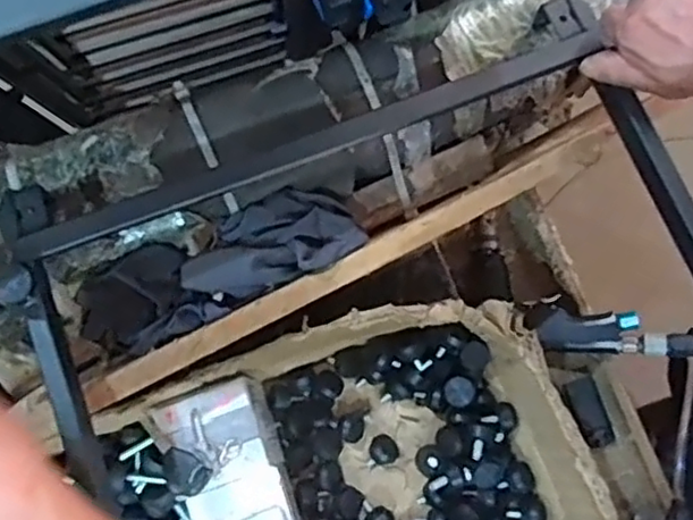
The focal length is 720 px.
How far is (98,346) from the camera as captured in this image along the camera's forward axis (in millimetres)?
599

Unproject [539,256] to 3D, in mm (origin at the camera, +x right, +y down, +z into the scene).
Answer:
(213, -4, 795)

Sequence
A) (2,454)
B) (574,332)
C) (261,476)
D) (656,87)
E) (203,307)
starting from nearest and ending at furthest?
(2,454), (656,87), (203,307), (261,476), (574,332)

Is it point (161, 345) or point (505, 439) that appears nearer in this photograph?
point (161, 345)

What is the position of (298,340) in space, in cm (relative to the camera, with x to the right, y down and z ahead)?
(-3.9, 6.6, 59.8)

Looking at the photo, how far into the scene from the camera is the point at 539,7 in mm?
609

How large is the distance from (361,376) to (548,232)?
0.263 metres

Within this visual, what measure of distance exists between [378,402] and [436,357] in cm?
7.6

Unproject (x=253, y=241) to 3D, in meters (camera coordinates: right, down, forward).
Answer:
(-0.073, -0.015, 0.574)

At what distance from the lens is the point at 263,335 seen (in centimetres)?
58.5

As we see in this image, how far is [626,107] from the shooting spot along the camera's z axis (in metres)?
0.553

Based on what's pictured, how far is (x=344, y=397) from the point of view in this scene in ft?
2.318

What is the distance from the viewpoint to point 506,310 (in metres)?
0.596

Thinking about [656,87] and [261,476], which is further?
[261,476]

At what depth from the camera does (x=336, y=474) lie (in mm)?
693

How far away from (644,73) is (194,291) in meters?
0.366

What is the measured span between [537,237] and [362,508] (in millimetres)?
343

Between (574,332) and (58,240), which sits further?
(574,332)

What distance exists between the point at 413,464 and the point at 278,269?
0.254 metres

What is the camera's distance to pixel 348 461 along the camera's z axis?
2.275ft

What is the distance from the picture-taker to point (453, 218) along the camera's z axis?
23.23 inches

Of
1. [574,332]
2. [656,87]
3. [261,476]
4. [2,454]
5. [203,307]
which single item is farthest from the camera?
[574,332]

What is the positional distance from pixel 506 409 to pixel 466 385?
4.4 centimetres
